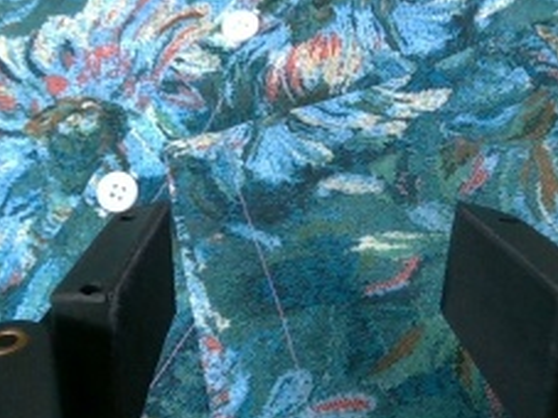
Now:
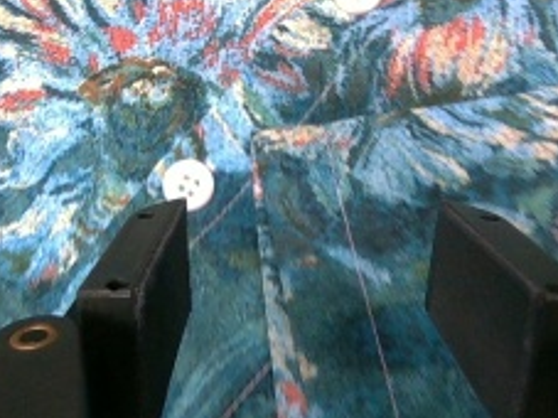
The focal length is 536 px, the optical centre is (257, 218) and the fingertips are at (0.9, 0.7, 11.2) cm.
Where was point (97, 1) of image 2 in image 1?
[34, 57]
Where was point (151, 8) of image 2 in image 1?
[78, 57]
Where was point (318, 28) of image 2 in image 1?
[209, 56]
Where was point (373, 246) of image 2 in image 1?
[265, 219]
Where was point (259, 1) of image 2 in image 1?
[163, 41]
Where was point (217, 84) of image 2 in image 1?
[135, 110]
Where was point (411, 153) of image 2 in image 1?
[289, 143]
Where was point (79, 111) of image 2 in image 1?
[26, 145]
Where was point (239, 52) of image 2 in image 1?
[151, 83]
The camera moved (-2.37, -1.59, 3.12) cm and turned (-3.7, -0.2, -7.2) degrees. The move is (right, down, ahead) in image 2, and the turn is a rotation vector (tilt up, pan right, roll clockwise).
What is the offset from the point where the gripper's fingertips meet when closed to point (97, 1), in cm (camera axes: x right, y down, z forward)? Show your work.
In image 1: (34, 57)
Lens distortion: small
Corrected for the turn = (34, 57) rotated by (3.7, 0.2, 7.2) degrees = (56, -9)
Parallax in x = 56 - 97 = -41 px
Pixels from centre = 56 - 257 = -201 px
Depth = (focal length × move right - pixels from centre × move ahead) / parallax = (536 × (-2.37) - (-201) × 3.12) / (-41) = (-1270.32 - (-627.12)) / (-41) = -643.2 / (-41) = 15.7 cm
Right of the camera = (x - centre x) × depth / focal length = (97 - 257) × 15.7 / 536 = -4.7 cm
Down from the camera = (y - centre y) × depth / focal length = (1 - 218) × 15.7 / 536 = -6.4 cm
From the fingertips = (right, down, depth) - fingertips = (-4.7, -6.4, 15.7) - (0.9, 0.7, 11.2) = (-5.6, -7.1, 4.5) cm
Is that point where the fingertips would close? no
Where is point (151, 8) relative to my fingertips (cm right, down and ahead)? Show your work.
In image 1: (78, 57)
Lens distortion: small
Corrected for the turn = (78, 57) rotated by (3.7, 0.2, 7.2) degrees = (100, -3)
Parallax in x = 100 - 151 = -51 px
Pixels from centre = 100 - 257 = -157 px
Depth = (focal length × move right - pixels from centre × move ahead) / parallax = (536 × (-2.37) - (-157) × 3.12) / (-51) = (-1270.32 - (-489.84)) / (-51) = -780.48 / (-51) = 15.3 cm
Right of the camera = (x - centre x) × depth / focal length = (151 - 257) × 15.3 / 536 = -3.0 cm
Down from the camera = (y - centre y) × depth / focal length = (8 - 218) × 15.3 / 536 = -6.0 cm
From the fingertips = (right, down, depth) - fingertips = (-3.0, -6.0, 15.3) - (0.9, 0.7, 11.2) = (-3.9, -6.7, 4.1) cm
Is that point where the fingertips would close? no
